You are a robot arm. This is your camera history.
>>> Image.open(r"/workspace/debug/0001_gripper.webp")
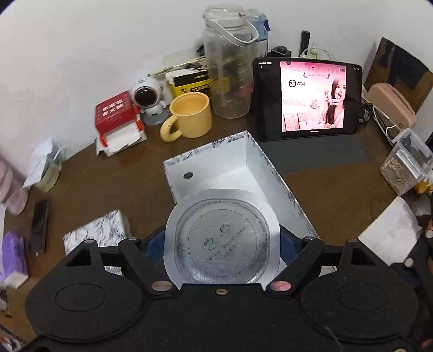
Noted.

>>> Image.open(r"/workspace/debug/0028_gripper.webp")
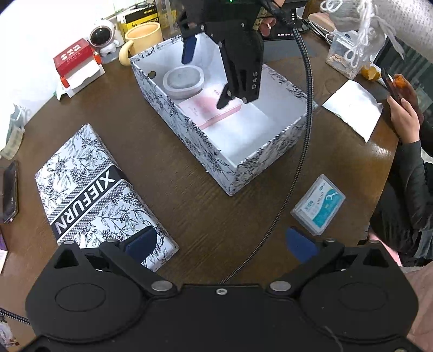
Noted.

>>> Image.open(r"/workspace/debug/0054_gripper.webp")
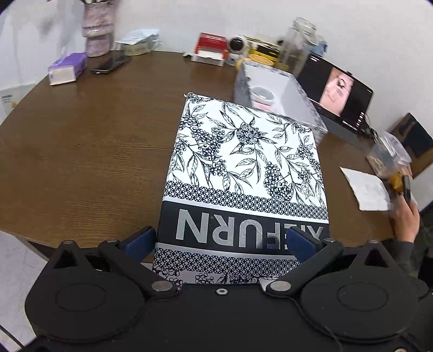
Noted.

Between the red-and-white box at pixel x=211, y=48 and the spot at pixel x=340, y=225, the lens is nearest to the spot at pixel x=340, y=225.
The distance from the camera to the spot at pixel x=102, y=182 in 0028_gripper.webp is 0.259 m.
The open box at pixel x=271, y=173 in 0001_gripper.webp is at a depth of 0.308 m.
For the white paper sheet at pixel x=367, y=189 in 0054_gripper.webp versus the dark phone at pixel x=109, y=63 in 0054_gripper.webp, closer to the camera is the white paper sheet.
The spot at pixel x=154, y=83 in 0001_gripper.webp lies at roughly 0.434 m from the camera.
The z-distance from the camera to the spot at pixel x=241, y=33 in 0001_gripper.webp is 0.317 m.
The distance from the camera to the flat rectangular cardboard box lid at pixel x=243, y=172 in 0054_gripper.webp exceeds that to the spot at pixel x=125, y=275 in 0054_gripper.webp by 0.106 m.
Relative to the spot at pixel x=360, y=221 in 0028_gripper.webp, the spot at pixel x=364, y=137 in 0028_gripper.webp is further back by 0.063 m.
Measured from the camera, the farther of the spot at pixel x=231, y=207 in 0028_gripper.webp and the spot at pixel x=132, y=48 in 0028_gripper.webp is the spot at pixel x=132, y=48 in 0028_gripper.webp.
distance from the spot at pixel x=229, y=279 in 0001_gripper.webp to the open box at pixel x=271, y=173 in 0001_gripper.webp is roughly 0.219 m
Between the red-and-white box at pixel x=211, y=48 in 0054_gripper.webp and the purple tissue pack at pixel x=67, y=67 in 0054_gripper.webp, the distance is 0.490 m.
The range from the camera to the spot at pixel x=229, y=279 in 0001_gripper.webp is 0.113 m.
